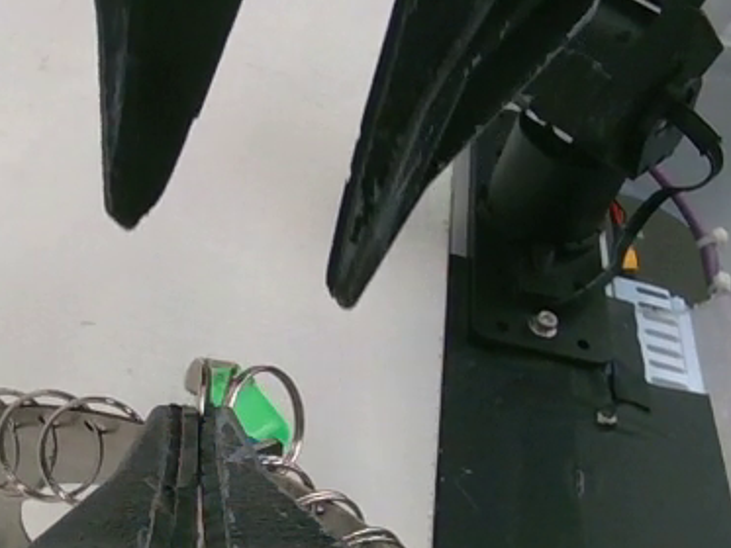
**Question:** So how far away from us is the surface at (422, 208) in this picture? Answer in m.
**Answer:** 0.501 m

**Question:** What depth would a depth sensor at the camera report for the surface at (608, 363)? Answer in m.
**Answer:** 0.449 m

**Question:** If you measured straight from the surface at (2, 194) to the surface at (420, 537) with a ruler, what would you get? Answer in m.
**Answer:** 0.275 m

**Question:** From this vantage point, how far off is the surface at (596, 173)? Answer in m.
**Answer:** 0.444 m

**Question:** By how much does the camera's distance to the surface at (2, 194) exceed its distance to the surface at (420, 537)? Answer in m.
**Answer:** 0.082 m

**Question:** what's the real distance the surface at (596, 173) to the surface at (422, 208)
Answer in m.
**Answer:** 0.099 m

